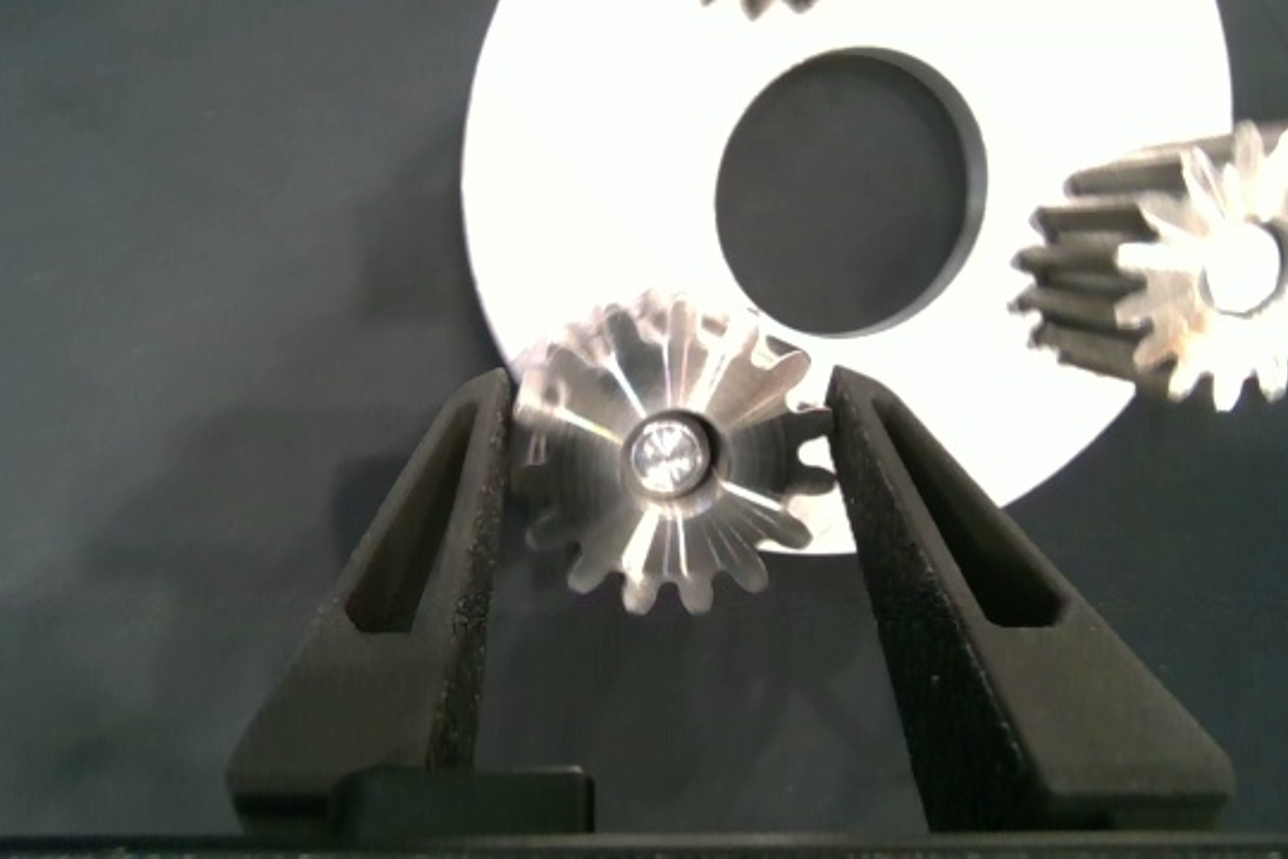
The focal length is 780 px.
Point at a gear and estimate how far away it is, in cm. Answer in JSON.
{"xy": [661, 433], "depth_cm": 11.1}
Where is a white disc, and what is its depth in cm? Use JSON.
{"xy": [618, 84], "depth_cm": 13.5}
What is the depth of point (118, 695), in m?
0.17
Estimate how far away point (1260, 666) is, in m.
0.17
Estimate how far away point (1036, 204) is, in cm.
13.6
